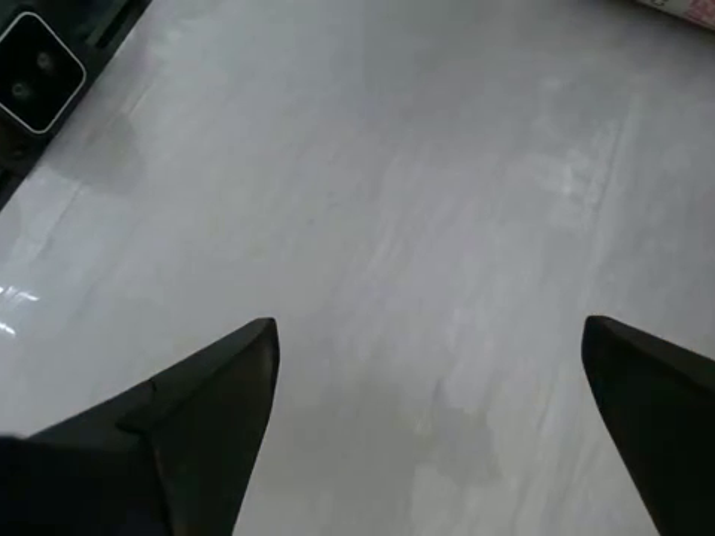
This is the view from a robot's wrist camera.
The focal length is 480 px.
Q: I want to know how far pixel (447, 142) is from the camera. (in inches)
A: 9.9
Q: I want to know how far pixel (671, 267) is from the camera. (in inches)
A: 9.1
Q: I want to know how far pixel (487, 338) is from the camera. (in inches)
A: 8.8
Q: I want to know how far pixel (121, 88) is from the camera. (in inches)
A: 10.4
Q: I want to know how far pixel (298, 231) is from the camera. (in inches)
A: 9.5
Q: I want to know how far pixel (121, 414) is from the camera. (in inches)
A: 2.6
